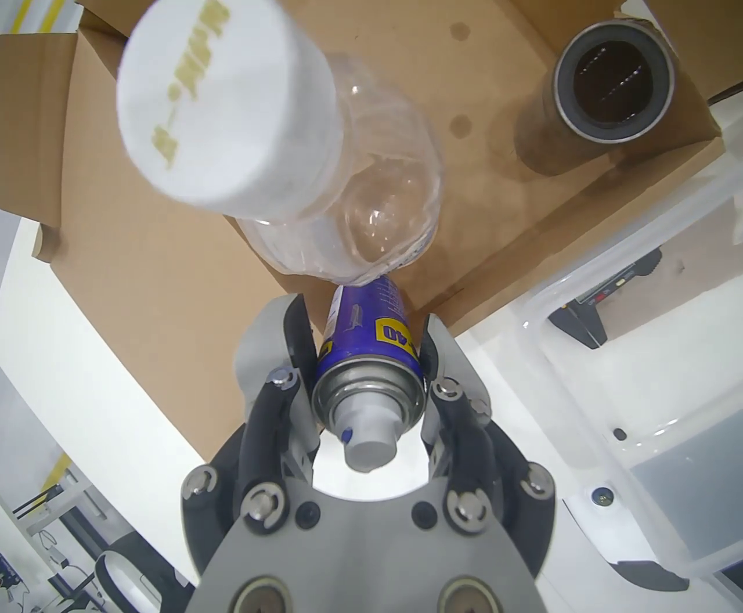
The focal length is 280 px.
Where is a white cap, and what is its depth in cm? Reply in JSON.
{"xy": [370, 426], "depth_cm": 9.3}
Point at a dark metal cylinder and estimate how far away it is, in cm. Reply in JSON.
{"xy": [610, 86], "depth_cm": 11.5}
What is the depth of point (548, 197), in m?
0.179
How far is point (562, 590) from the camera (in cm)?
107.9
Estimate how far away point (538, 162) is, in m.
0.164
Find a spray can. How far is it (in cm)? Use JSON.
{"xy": [367, 396], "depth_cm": 9.9}
